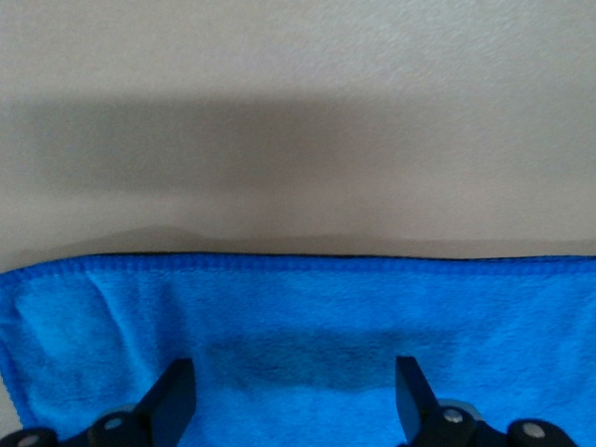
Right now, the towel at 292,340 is 1.5 cm from the gripper tips.
